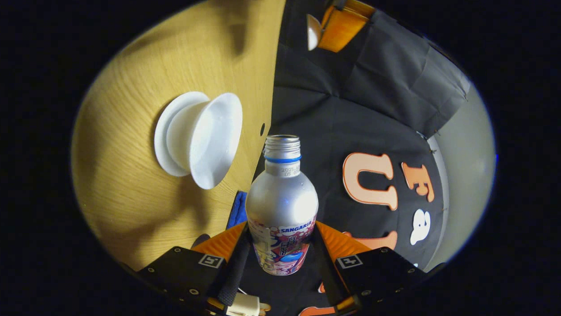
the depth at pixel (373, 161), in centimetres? Approx. 56.7 centimetres
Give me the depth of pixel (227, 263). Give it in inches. Approx. 2.5 inches
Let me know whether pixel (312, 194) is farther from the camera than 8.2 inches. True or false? False
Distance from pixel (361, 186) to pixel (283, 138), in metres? Approx. 0.535 metres
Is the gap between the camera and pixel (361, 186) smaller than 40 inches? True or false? True
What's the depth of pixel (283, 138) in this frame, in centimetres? Approx. 9.5 centimetres
